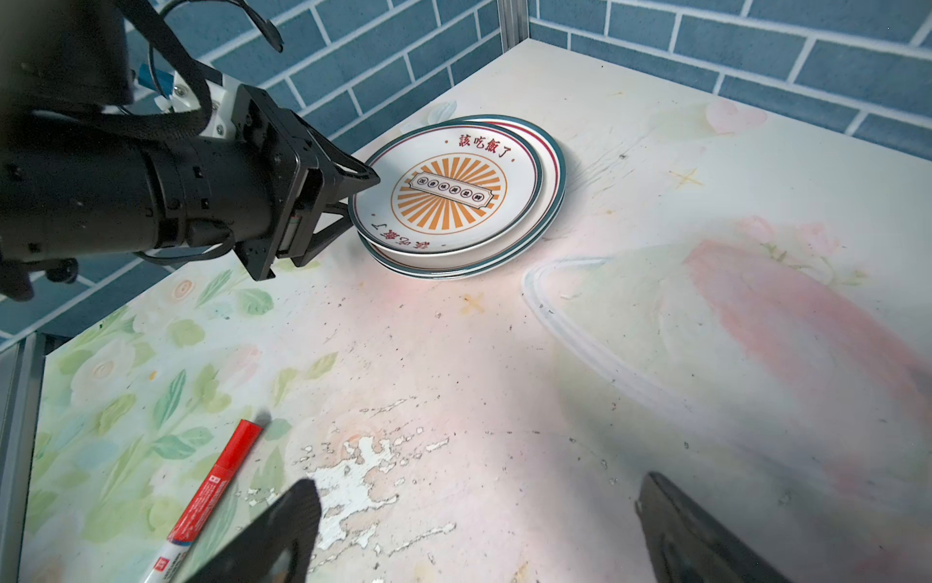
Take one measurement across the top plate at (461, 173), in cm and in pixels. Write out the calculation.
Actual span ≈ 18.3 cm
Edge pixels: (350, 213), (540, 164)
Apparent span = √((540 − 350)² + (213 − 164)²) = 196 px
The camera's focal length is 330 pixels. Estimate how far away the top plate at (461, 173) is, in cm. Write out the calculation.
Depth = focal length × actual span ÷ apparent span = 330 × 18.3 ÷ 196 = 30.8 cm
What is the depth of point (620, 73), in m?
0.398
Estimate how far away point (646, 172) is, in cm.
31.0
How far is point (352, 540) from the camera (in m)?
0.205
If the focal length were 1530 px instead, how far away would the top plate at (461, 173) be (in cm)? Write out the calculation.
Depth = focal length × actual span ÷ apparent span = 1530 × 18.3 ÷ 196 = 142.9 cm
